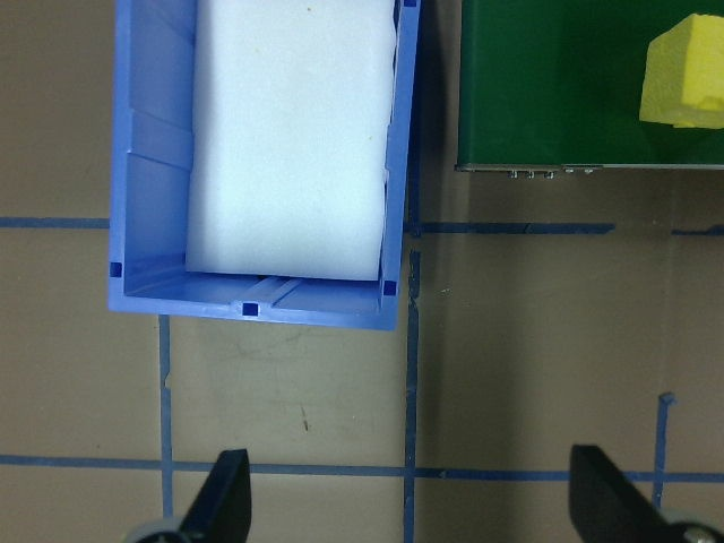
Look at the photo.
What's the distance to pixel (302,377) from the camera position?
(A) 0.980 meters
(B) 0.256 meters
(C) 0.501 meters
C
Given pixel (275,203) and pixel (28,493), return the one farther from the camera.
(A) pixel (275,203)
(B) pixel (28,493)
B
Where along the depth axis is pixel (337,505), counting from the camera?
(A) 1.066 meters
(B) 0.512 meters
B
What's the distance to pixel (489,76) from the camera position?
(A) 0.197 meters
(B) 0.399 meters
B
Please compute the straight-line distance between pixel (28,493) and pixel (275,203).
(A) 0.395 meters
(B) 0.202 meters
A
